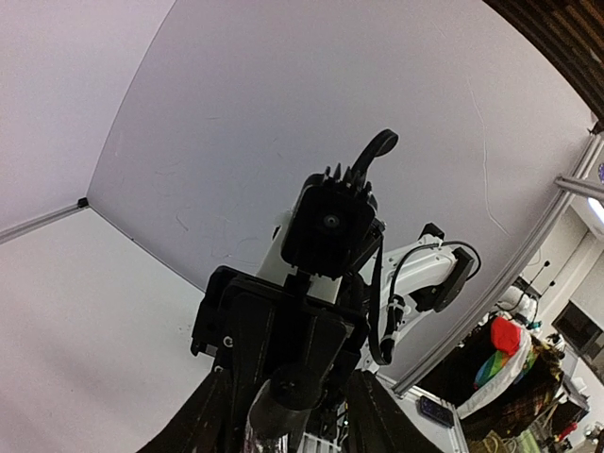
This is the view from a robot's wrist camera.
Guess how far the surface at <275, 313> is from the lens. ~16.7 centimeters
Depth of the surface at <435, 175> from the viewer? ~65.6 centimeters
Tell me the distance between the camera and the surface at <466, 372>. ~128.7 centimeters
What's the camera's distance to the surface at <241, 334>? ~14.8 centimeters
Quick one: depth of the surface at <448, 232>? ~68.5 centimeters
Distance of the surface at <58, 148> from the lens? ~57.7 centimeters
